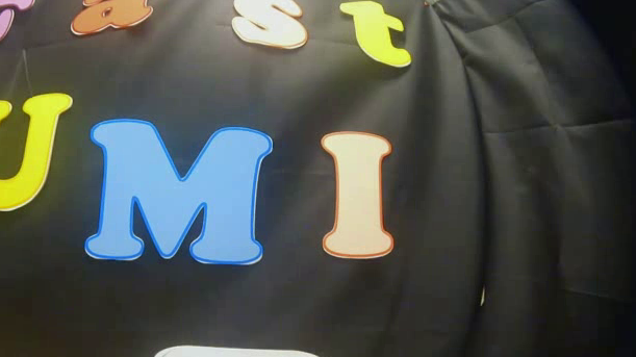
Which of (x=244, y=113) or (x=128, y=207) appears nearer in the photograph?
(x=128, y=207)

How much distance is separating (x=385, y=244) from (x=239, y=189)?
0.33m

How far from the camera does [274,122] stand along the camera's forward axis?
2.176ft

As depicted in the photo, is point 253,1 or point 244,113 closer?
point 244,113

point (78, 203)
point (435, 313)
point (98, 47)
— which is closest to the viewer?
point (78, 203)

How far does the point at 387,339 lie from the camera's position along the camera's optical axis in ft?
2.15

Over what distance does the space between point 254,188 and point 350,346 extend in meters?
0.43

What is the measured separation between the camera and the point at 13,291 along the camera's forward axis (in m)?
0.39

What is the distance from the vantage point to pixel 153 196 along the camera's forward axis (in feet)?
1.77

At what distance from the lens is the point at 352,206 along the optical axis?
2.221ft

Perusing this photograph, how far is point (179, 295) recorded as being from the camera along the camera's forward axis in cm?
52.4

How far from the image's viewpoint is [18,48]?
0.48 meters

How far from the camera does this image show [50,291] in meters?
0.43

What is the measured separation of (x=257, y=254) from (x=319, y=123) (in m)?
0.33

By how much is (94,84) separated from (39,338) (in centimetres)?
62.1

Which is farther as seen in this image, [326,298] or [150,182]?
[326,298]

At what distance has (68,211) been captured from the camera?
18.69 inches

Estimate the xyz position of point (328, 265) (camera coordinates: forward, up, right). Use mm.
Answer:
(638, -193, 26)

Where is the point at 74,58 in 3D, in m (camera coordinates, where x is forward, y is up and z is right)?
(0.540, 0.335, -0.493)

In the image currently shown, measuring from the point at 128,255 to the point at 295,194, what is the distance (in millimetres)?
343

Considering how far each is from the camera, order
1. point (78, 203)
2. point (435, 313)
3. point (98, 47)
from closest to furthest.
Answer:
1. point (78, 203)
2. point (98, 47)
3. point (435, 313)

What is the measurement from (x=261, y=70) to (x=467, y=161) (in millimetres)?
559

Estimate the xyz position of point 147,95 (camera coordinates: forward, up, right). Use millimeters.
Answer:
(584, 204, -325)
